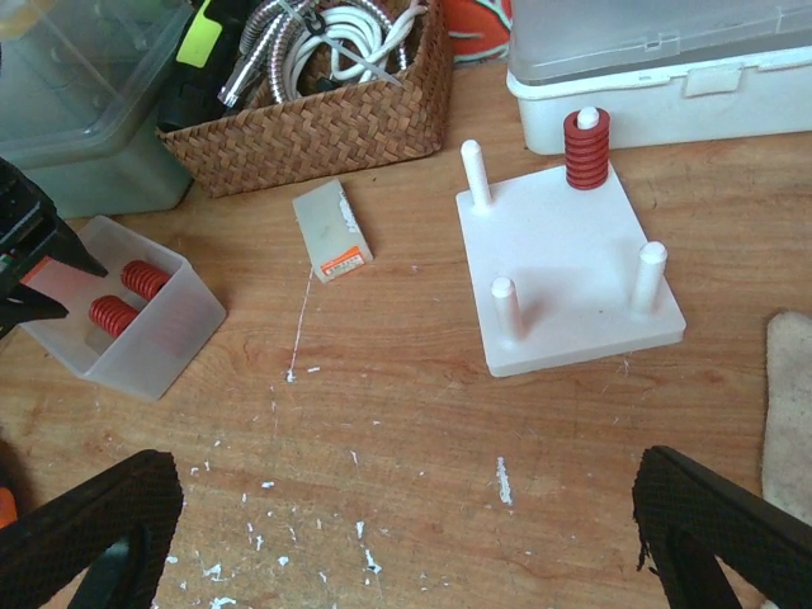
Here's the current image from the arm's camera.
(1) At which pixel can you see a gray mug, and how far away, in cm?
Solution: not in this picture
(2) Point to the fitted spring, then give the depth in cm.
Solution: (586, 151), 33.7 cm
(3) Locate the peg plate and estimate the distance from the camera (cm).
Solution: (577, 281), 32.7 cm
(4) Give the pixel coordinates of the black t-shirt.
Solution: black t-shirt not visible
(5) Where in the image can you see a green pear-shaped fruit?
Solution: not in this picture
